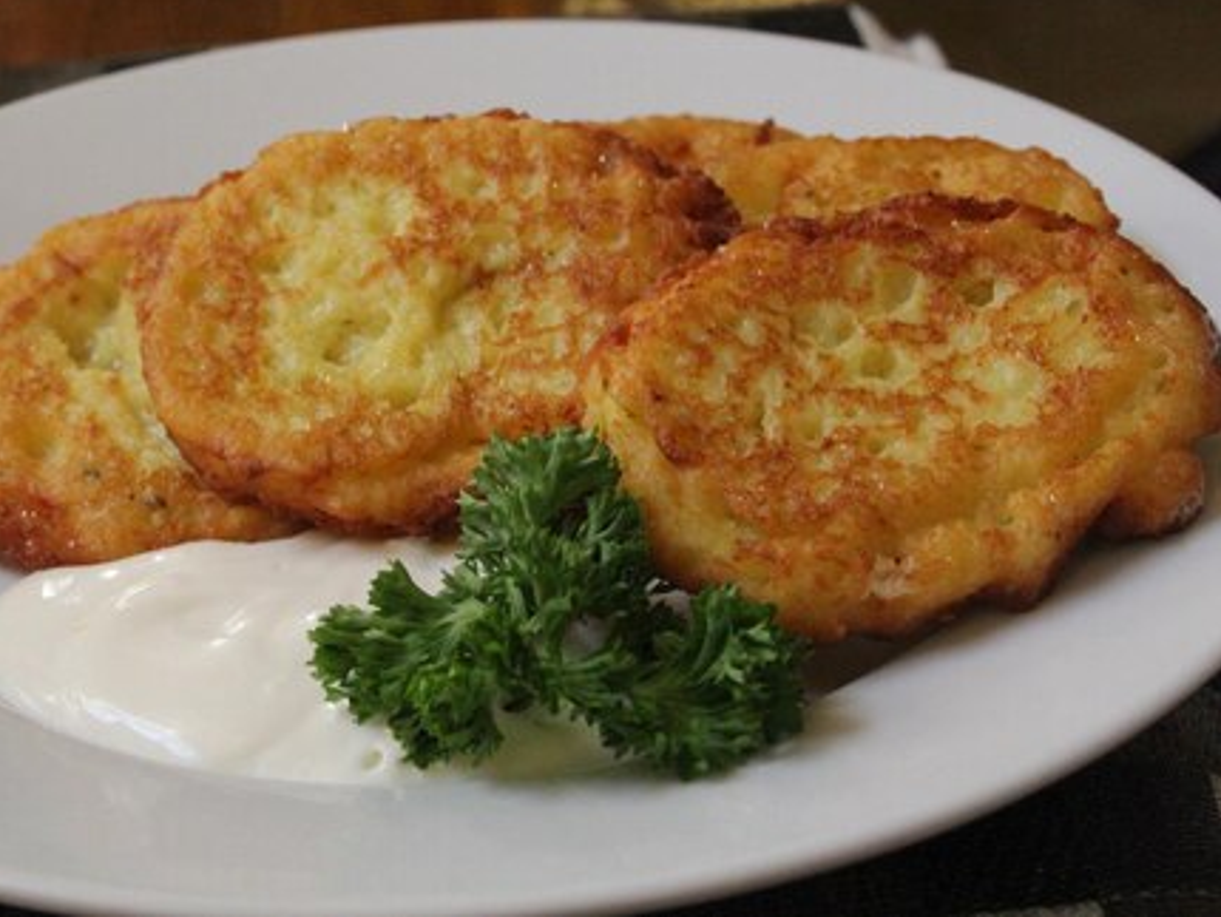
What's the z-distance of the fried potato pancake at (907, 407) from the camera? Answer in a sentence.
I'd estimate 17.9 inches.
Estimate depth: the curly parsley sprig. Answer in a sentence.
It's 16.6 inches away.
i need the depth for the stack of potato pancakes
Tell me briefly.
Close to 18.2 inches.
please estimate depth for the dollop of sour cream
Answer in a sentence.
The dollop of sour cream sits about 17.5 inches away.
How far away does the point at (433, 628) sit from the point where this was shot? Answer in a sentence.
The depth is 16.7 inches.
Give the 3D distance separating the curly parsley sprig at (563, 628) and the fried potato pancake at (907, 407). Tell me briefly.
Somewhere around 2.7 inches.
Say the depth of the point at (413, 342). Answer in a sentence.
It's 19.1 inches away.
